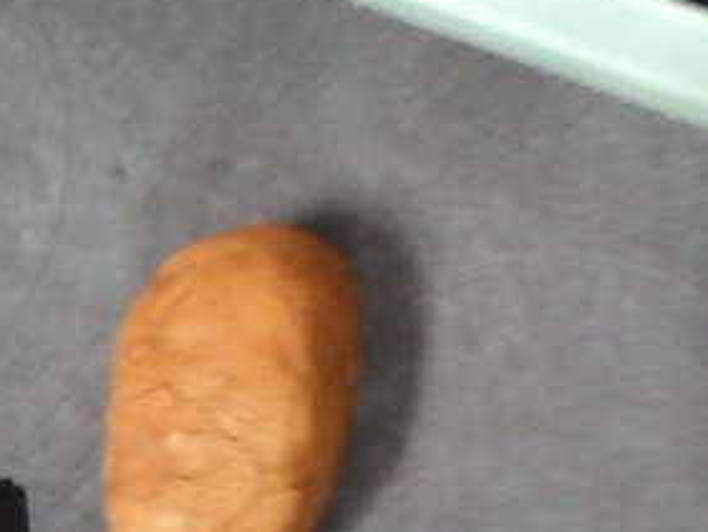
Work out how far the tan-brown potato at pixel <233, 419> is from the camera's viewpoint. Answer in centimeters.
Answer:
25.3 cm
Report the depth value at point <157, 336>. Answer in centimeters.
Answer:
25.8 cm
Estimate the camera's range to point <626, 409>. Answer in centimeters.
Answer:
26.9 cm
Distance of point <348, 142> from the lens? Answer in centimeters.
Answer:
30.0 cm
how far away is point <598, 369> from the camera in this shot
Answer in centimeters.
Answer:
27.2 cm
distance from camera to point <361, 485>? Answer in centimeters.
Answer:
28.9 cm
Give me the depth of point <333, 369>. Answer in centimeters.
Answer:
26.3 cm
